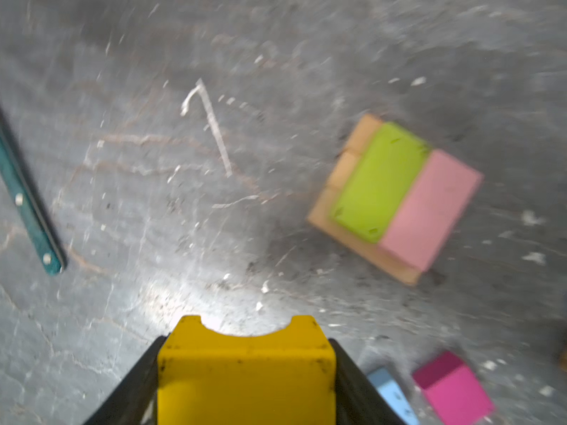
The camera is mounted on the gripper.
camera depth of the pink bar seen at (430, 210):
14.7 centimetres
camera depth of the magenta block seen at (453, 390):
16.2 centimetres
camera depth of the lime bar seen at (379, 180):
14.5 centimetres
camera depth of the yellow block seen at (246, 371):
7.4 centimetres
